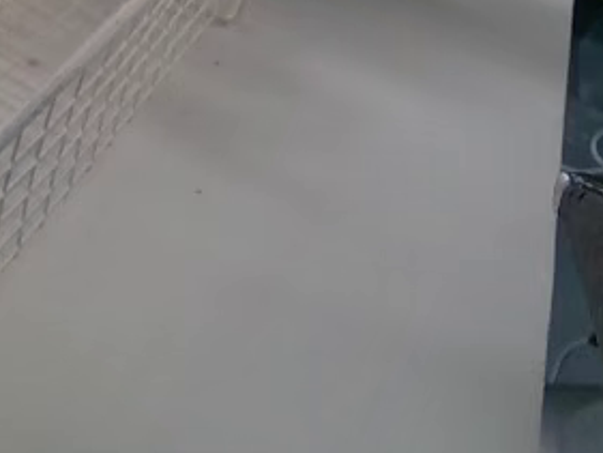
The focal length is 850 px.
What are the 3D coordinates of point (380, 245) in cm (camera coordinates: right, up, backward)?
(2.9, -0.7, -32.6)

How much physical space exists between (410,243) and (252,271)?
0.224ft

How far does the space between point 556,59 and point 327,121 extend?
0.154 m

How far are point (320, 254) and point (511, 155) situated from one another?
11.7 cm

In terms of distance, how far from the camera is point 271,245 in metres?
0.307

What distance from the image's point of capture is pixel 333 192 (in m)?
0.332

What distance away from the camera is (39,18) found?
32.7cm

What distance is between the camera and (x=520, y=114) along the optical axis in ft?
1.324

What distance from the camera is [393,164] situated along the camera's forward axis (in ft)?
1.158

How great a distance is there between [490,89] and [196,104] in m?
0.150

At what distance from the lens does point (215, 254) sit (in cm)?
29.5

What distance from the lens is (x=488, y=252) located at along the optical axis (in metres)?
0.345

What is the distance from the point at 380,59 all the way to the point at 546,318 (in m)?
0.133

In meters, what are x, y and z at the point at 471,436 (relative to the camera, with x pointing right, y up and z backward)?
(0.054, -0.068, -0.293)

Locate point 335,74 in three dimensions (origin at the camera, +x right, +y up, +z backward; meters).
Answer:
(0.015, 0.067, -0.371)

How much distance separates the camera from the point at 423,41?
0.408m

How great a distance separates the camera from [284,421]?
0.885ft

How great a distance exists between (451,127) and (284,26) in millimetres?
86
